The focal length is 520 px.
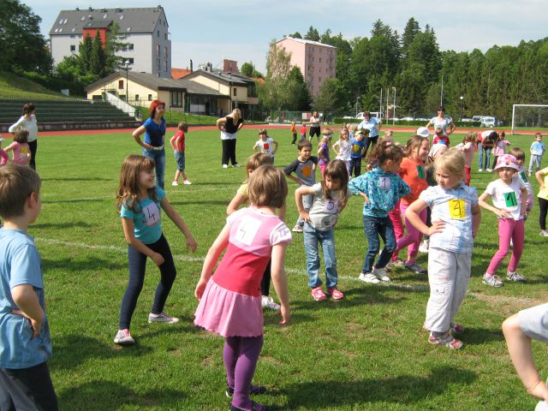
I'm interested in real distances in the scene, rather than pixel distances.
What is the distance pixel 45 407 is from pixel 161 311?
8.18 ft

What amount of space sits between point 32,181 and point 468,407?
3.43 meters

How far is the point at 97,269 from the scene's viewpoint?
712 cm

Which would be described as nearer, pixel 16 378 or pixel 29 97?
pixel 16 378

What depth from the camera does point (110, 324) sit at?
17.6 ft

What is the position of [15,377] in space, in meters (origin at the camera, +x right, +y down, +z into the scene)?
(-1.43, 0.95, 2.87)

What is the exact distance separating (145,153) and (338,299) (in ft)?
20.9

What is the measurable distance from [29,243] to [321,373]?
8.75ft

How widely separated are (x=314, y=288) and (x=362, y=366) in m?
1.74

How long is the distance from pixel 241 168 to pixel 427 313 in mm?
14320

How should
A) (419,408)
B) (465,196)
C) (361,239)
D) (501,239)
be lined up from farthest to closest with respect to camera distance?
(361,239) > (501,239) > (465,196) > (419,408)

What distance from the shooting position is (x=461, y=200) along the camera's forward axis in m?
4.93

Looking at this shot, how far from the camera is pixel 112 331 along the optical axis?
5180mm

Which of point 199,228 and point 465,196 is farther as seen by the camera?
point 199,228

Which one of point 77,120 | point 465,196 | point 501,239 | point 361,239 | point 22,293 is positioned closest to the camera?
point 22,293

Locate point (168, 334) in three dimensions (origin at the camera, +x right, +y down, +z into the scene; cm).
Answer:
(-104, 127, 512)

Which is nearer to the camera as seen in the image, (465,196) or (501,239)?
(465,196)

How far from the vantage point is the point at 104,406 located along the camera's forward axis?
12.7 feet

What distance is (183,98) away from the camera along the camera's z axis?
78125 mm

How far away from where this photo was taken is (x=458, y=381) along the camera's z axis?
431 centimetres

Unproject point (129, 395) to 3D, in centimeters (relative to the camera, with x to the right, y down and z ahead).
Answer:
(-113, 148, 406)

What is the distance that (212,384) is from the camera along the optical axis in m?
4.23

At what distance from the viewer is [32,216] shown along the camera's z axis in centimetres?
291
